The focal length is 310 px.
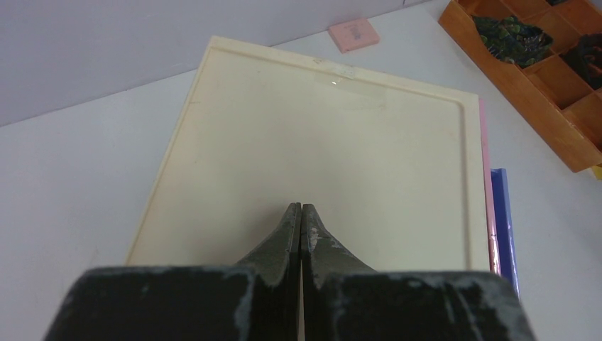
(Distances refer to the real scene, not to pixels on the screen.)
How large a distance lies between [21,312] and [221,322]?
0.415 meters

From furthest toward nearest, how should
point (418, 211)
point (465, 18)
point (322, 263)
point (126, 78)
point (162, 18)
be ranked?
1. point (465, 18)
2. point (126, 78)
3. point (162, 18)
4. point (418, 211)
5. point (322, 263)

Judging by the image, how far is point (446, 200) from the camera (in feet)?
0.537

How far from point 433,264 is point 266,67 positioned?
0.141 m

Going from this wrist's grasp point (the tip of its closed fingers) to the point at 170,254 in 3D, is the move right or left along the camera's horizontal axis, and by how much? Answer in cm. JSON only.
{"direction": "left", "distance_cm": 6.0}

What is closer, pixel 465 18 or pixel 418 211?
pixel 418 211

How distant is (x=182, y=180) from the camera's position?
0.152m

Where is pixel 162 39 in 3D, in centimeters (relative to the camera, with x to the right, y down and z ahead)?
(-18.0, -16.7, 38.5)

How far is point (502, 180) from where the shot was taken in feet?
0.845

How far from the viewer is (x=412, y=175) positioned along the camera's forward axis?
0.167 metres

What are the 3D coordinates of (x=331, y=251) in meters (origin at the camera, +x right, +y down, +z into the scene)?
(0.007, 0.023, 0.088)

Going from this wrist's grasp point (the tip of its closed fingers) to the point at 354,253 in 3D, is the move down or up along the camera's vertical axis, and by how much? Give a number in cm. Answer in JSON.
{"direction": "down", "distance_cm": 2.1}

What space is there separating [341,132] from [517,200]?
394 mm

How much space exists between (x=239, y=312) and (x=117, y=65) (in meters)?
0.446

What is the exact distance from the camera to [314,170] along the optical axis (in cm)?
16.2

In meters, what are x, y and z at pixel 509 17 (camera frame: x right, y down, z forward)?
(0.327, -0.247, 0.488)

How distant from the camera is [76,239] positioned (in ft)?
1.114

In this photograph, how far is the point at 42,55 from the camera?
1.088 feet

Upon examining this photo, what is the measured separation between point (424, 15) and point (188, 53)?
419 mm

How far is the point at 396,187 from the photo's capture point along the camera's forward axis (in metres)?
0.164

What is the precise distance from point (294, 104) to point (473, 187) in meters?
0.109

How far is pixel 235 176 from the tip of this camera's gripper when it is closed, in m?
0.038

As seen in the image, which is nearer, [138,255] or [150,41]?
[138,255]

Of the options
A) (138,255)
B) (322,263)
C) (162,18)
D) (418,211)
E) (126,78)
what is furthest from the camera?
(126,78)

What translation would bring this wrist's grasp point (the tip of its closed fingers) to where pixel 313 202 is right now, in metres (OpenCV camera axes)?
(0.006, -0.003, 0.007)

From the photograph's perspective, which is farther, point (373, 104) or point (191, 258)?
point (373, 104)

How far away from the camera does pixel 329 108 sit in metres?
0.176
